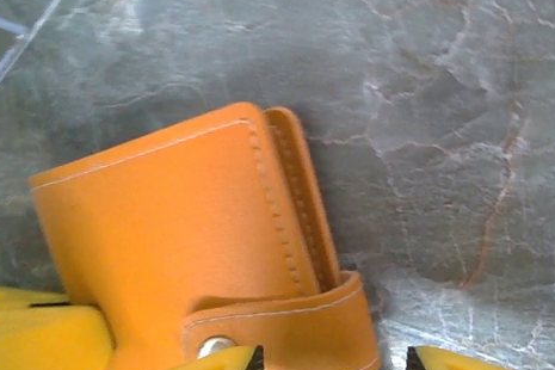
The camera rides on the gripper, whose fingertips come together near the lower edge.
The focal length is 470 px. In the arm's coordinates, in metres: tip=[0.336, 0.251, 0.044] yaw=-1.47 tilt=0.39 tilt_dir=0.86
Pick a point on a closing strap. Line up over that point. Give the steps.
Closing strap: pixel (294, 320)
Where the gripper would land: (342, 354)
Gap right in the picture ≈ -0.009 m
Gap up in the picture ≈ 0.007 m
Picture right, in the arm's axes = (cos(yaw), sin(yaw)) = (cos(-1.47), sin(-1.47)) = (0.101, -0.995)
Picture up, in the arm's axes = (-sin(yaw), cos(yaw)) = (0.995, 0.101)
Move = gap right * picture right + gap up * picture up = -0.009 * (0.101, -0.995) + 0.007 * (0.995, 0.101) = (0.006, 0.010) m
Target = tip + move = (0.336, 0.251) + (0.006, 0.010) = (0.342, 0.261) m
Length of the move = sqrt(0.006^2 + 0.010^2) = 0.012 m
Lined up before moving (within 0.02 m)? 0.012 < 0.02, so yes
